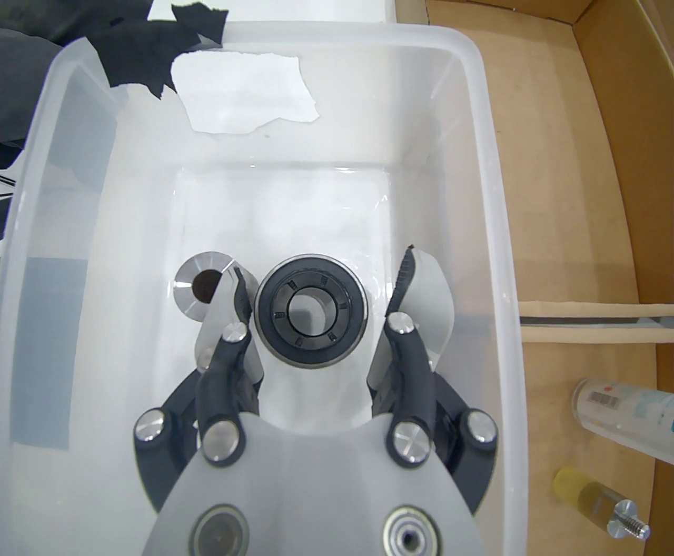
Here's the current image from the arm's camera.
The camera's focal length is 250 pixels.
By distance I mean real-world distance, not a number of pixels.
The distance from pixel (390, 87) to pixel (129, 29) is 0.126 meters.
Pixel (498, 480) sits 0.082 meters from the camera.
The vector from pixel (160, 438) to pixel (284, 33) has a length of 0.158 meters.
